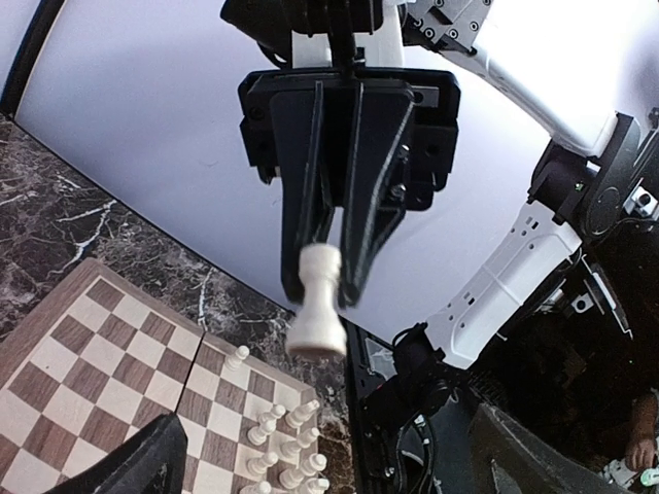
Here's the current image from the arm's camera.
Query: To aim the TCP right at the cream-white rook located at (316, 337), is that up or down in the image? Answer in a sentence.
Result: That's a move up.
